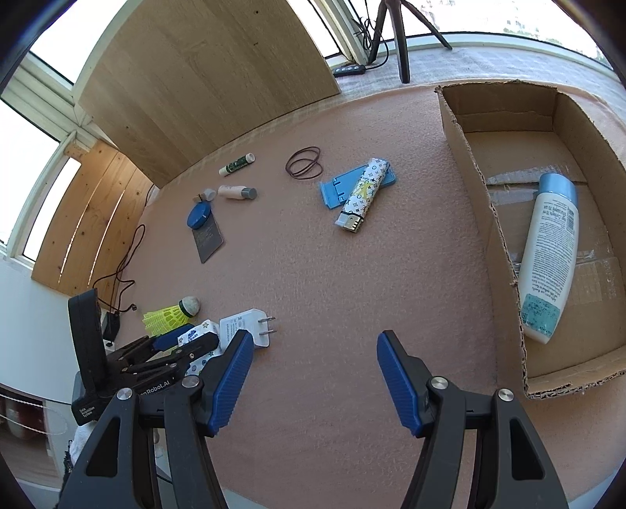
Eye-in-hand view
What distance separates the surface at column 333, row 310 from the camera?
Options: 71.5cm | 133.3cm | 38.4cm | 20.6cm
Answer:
20.6cm
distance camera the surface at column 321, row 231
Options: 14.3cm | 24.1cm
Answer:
24.1cm
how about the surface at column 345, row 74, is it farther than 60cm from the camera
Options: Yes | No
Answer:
No
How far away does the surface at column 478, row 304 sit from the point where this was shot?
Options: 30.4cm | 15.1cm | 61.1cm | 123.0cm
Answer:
15.1cm
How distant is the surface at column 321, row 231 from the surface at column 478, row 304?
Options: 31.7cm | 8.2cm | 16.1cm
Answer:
16.1cm
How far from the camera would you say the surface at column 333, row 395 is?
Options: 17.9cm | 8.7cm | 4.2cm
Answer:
17.9cm
